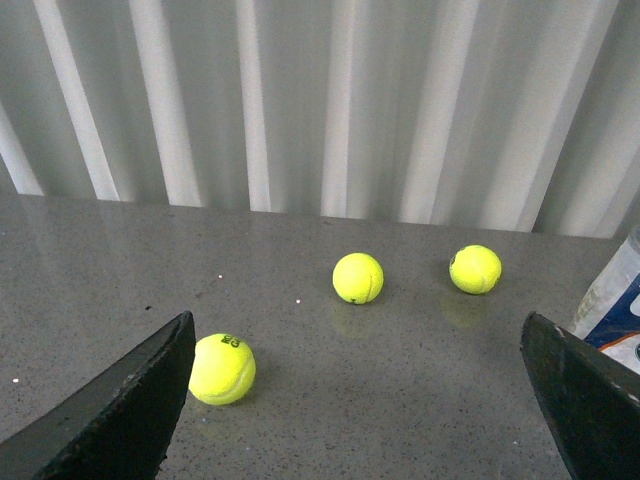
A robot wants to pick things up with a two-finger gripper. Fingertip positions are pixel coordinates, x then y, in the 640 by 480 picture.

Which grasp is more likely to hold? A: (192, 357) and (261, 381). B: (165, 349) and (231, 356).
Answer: A

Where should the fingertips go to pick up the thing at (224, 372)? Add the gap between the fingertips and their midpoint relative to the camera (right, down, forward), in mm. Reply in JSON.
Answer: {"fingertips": [[186, 378], [266, 365]], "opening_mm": 75, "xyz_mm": [-89, 121, 383]}

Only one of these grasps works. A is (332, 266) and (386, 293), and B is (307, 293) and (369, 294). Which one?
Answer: A

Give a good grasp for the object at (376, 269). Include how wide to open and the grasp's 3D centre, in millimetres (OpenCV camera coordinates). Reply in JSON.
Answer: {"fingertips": [[328, 280], [387, 282]], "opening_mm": 78, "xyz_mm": [50, 46, 524]}

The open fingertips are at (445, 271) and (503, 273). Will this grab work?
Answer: Yes

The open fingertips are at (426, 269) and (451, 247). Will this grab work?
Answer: No

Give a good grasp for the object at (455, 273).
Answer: [[444, 266], [504, 275]]

